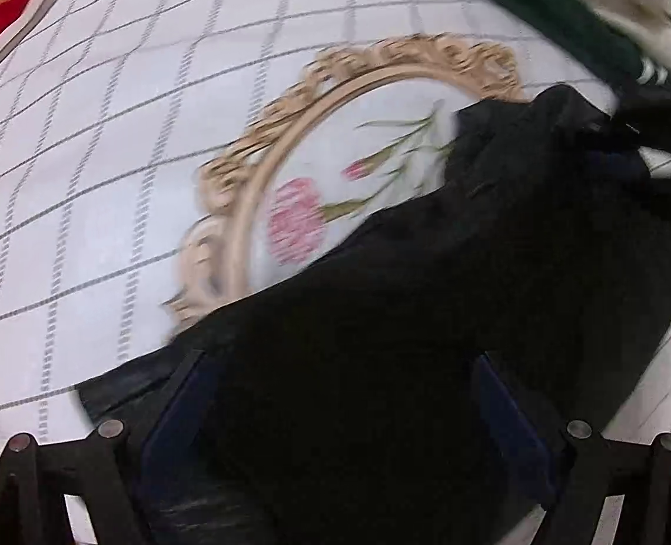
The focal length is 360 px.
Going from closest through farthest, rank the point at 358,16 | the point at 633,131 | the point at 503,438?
the point at 503,438 < the point at 633,131 < the point at 358,16

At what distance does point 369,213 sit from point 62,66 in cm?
29.7

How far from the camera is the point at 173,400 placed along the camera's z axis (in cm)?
8.4

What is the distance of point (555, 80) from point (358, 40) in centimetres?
21.1

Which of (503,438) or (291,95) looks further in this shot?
(291,95)

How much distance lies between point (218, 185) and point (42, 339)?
0.532 feet

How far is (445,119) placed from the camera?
0.820ft

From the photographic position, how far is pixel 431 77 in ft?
0.843

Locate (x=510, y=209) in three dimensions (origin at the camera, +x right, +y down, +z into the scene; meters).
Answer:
(0.109, -0.039, 0.206)

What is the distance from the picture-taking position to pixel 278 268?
0.215 meters

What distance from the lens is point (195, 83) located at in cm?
22.7

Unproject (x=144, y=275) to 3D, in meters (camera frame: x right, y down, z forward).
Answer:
(-0.117, 0.003, 0.200)

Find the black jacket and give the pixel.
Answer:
(398, 325)

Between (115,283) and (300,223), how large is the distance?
12.5 centimetres

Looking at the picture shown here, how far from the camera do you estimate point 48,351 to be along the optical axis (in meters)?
0.177

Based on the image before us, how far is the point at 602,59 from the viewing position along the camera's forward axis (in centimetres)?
27.0

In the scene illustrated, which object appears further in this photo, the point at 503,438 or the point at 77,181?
the point at 77,181

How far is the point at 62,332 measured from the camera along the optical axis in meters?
0.183
